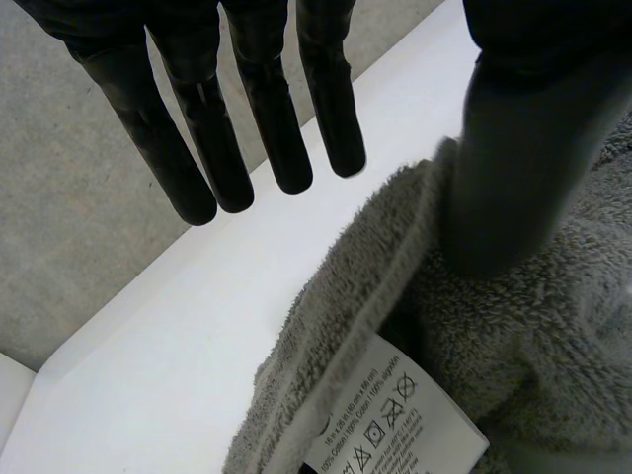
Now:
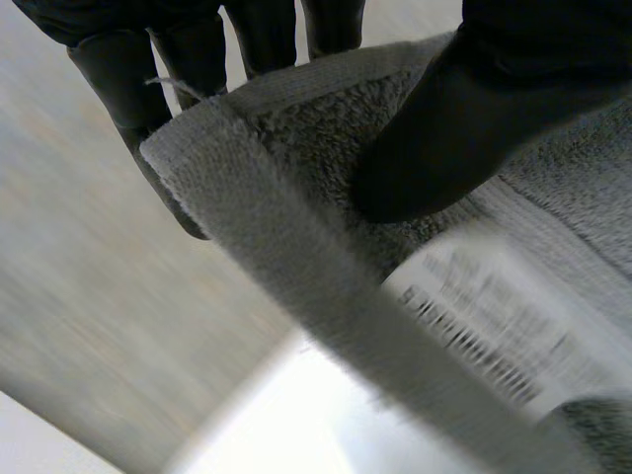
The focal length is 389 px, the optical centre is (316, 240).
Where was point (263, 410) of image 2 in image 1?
[117, 297]
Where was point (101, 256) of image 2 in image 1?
out of view
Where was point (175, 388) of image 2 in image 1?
[36, 277]
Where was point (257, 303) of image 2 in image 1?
[112, 209]
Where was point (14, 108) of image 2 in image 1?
out of view
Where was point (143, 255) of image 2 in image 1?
out of view
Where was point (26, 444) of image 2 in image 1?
out of view
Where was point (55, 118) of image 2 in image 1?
out of view
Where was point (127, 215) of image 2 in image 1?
out of view
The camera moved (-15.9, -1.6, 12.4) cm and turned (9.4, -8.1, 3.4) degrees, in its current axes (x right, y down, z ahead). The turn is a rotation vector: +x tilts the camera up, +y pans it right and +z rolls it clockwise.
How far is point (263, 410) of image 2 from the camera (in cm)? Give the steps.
Match in image 1: (117, 297)
Lens distortion: small
Without the rotation = (117, 297) rotated by (-9.4, 8.1, -3.4) degrees = (181, 369)
Disparity in x = 181 - 263 = -82 px
Pixels from centre = 181 - 316 = -135 px
Depth = (focal length * move right - pixels from centre * move ahead) / disparity = (389 * (-15.9) - (-135) * 12.4) / (-82) = (-6185.1 - (-1674)) / (-82) = -4511.1 / (-82) = 55.0 cm
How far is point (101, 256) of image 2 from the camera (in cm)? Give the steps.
Match in image 1: out of view, so can't triangulate
Depth by eye: about 49.1 cm
